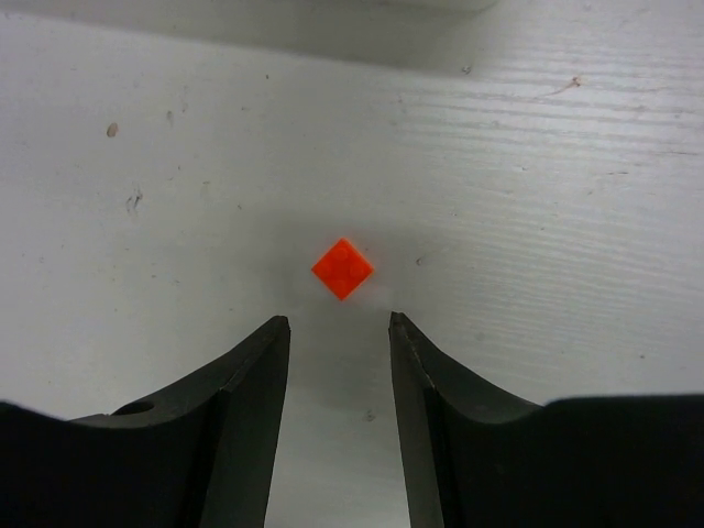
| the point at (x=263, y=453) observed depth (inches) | 4 |
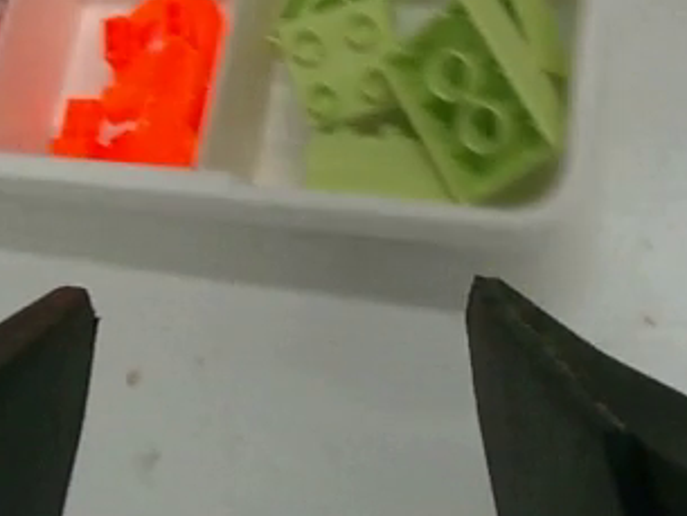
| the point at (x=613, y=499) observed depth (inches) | 3 |
